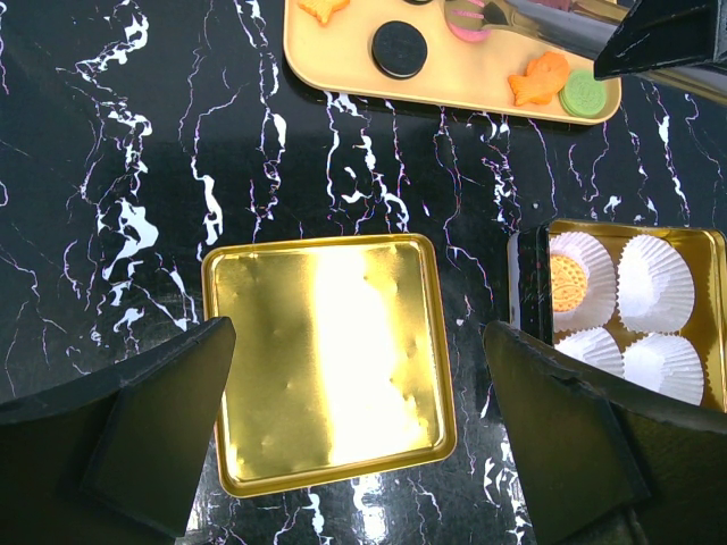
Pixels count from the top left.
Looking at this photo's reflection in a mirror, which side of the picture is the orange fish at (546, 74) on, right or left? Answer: left
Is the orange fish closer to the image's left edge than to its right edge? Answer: no
